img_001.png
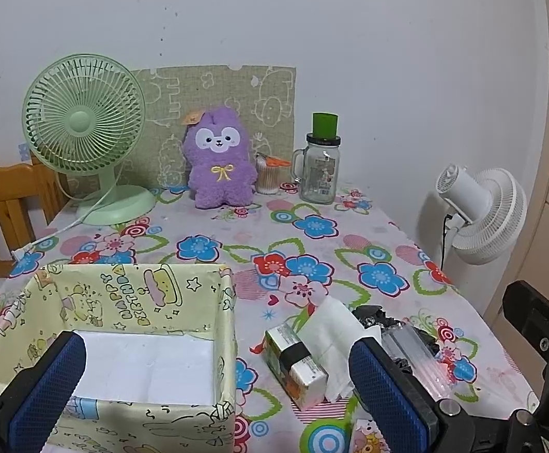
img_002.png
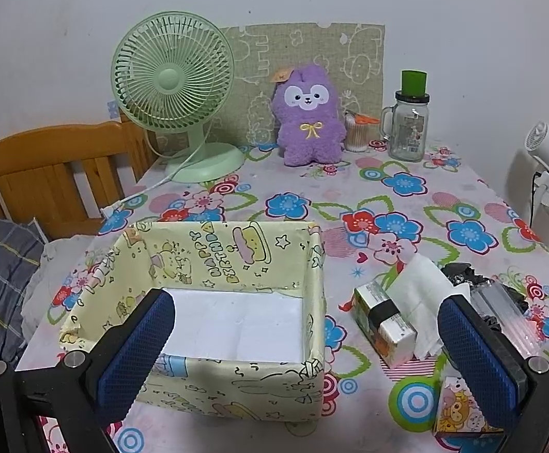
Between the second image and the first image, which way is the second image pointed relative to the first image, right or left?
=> left
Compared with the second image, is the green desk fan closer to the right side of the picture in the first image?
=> no
